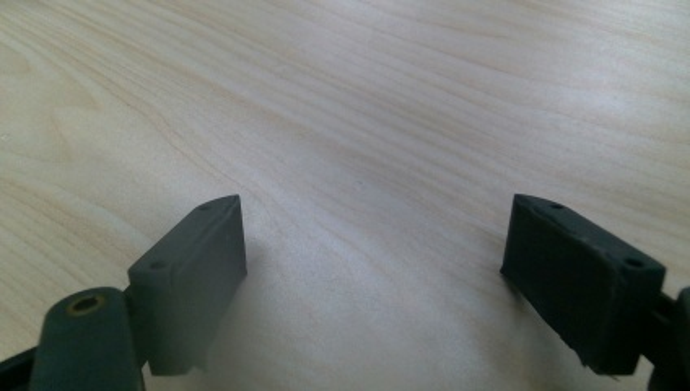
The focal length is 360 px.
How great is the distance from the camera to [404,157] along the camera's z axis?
0.400 feet

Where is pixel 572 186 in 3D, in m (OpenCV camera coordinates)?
(0.075, -0.003, 0.116)

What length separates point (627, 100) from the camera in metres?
0.134

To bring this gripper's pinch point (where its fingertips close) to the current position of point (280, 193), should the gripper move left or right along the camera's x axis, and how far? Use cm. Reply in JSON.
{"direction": "left", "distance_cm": 2.9}

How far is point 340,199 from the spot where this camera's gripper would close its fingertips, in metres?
0.011

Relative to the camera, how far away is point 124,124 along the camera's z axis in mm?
130

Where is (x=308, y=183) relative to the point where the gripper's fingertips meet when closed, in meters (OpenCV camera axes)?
(-0.021, -0.010, 0.005)

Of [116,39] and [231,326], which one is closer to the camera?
[231,326]

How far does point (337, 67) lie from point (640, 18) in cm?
13.9

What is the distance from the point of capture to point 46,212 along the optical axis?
0.112 metres

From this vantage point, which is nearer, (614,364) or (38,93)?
(614,364)

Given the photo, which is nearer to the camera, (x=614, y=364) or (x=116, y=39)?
(x=614, y=364)

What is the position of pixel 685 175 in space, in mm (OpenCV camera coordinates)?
(114, -6, 118)

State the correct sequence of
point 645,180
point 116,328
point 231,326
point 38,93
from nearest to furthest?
point 116,328, point 231,326, point 645,180, point 38,93

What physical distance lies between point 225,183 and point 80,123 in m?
0.064

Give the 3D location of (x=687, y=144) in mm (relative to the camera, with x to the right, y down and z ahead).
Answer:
(121, -18, 124)

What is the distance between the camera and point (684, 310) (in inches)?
2.14

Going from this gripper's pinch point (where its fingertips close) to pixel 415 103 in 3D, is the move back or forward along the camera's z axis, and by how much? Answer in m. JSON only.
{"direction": "forward", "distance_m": 0.021}

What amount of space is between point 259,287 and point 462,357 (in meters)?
0.058

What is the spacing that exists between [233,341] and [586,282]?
83 millimetres

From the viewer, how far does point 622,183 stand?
116 millimetres

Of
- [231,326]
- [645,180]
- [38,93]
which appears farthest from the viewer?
[38,93]

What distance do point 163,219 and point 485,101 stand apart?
0.121 metres

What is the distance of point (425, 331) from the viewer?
0.095m

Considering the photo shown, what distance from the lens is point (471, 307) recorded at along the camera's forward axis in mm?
98

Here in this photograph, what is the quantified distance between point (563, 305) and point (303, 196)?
0.076 metres

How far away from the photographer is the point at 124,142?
0.126 m
